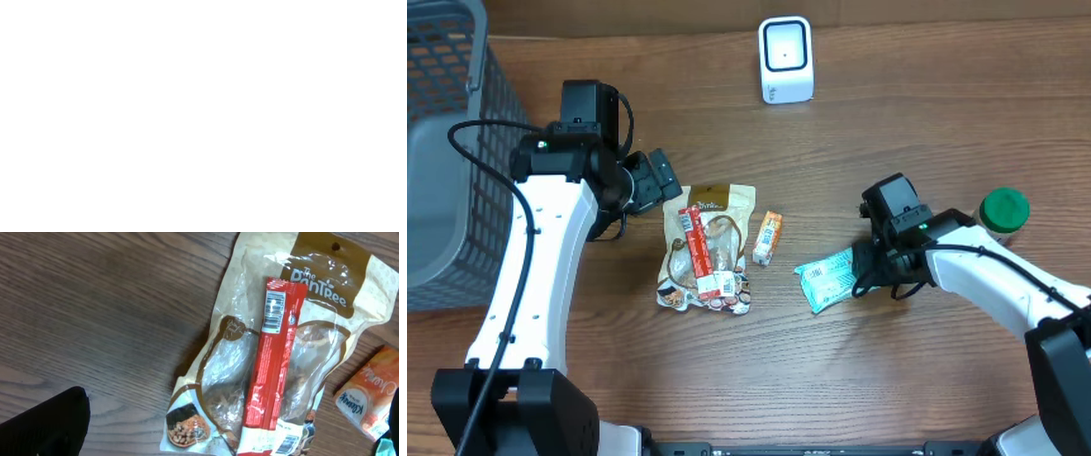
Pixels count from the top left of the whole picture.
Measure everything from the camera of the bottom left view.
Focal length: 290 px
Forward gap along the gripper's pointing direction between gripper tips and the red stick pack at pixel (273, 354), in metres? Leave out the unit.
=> 0.115
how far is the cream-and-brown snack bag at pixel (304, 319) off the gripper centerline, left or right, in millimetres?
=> 57 to the right
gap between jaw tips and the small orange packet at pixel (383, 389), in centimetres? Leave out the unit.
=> 20.1
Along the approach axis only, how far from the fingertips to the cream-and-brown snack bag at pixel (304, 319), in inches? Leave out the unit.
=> 5.2
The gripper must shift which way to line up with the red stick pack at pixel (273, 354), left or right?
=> right
